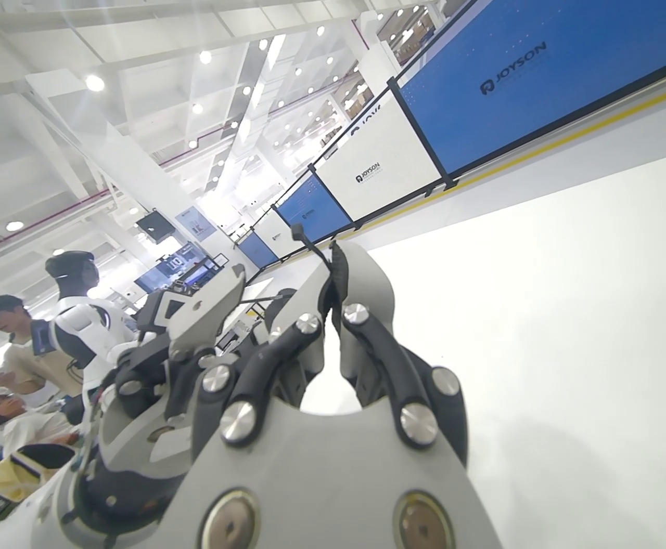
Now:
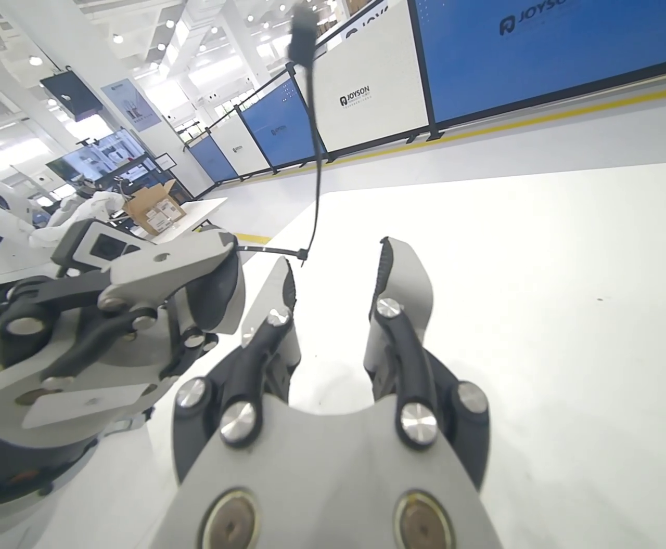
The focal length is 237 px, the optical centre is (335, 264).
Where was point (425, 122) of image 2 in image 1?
[438, 176]
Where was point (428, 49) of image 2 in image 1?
[422, 123]
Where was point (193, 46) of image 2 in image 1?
[237, 172]
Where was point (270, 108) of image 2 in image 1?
[299, 199]
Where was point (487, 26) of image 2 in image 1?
[469, 92]
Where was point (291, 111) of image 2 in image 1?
[317, 197]
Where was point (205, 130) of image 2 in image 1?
[250, 229]
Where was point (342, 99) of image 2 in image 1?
[358, 177]
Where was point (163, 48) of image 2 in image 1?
[216, 179]
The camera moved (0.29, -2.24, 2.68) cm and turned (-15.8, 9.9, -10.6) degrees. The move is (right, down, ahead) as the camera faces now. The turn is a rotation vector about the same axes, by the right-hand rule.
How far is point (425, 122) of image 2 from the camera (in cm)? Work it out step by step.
In image 1: (438, 176)
Lens distortion: small
Corrected for the turn = (438, 176) rotated by (15.8, -9.9, 10.6) degrees = (424, 120)
Disparity in y = 120 - 122 = -2 px, too small to triangulate
Depth ~ 214.6 cm
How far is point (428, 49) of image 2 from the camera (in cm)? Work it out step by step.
In image 1: (422, 123)
Lens distortion: small
Corrected for the turn = (422, 123) rotated by (15.8, -9.9, 10.6) degrees = (426, 48)
Disparity in x = 426 - 428 = -2 px, too small to triangulate
Depth ~ 177.2 cm
